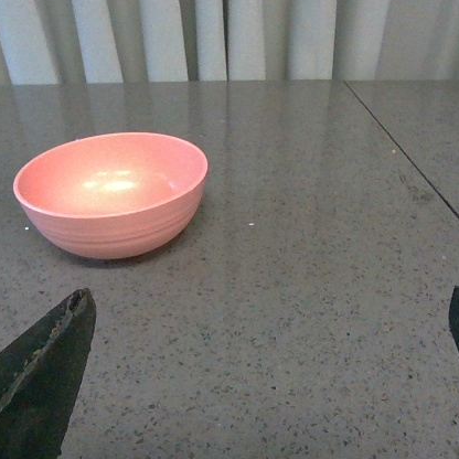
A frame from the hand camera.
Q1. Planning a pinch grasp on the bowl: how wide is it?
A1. 11.7 cm

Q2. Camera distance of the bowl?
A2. 37.8 cm

